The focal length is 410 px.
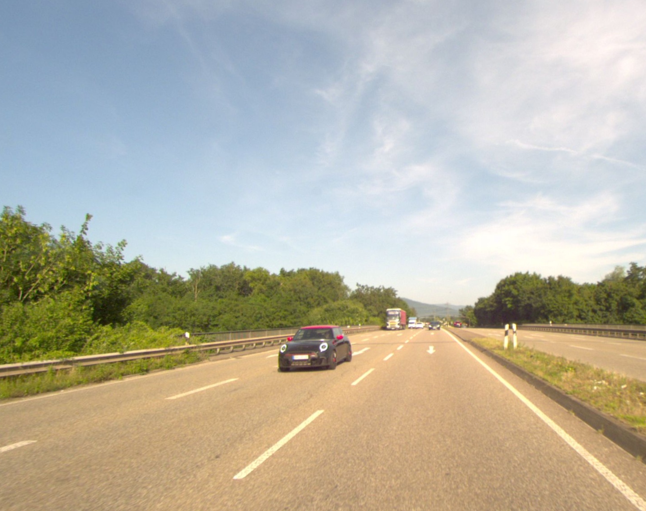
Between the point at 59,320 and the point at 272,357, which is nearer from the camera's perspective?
the point at 59,320

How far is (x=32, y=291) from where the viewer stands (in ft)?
61.9

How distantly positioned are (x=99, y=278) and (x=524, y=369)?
59.7 feet

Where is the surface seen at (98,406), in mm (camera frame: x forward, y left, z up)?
(10024, 4664, -3359)

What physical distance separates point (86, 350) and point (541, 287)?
71110mm

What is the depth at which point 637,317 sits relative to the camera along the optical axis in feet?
190

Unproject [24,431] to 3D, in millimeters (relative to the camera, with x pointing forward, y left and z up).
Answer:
(7973, 4792, -3028)

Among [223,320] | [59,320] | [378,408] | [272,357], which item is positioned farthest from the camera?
[223,320]

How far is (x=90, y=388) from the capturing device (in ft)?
41.9

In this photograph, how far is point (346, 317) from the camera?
252 feet

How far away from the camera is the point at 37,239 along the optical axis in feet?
59.0

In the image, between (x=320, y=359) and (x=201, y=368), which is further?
(x=201, y=368)

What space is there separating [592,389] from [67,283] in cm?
1868

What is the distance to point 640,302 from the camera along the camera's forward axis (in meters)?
59.8

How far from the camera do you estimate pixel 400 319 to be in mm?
72403

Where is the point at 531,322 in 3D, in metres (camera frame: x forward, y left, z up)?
(63.49, -36.00, -11.03)

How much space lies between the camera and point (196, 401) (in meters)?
9.66

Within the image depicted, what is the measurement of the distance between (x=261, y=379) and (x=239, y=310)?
74.9 metres

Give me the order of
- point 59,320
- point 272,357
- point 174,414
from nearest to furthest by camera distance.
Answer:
point 174,414, point 59,320, point 272,357

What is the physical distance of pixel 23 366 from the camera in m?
12.0

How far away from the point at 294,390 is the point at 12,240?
1245 cm

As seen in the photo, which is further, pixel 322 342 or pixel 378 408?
pixel 322 342

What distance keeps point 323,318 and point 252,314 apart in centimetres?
1461
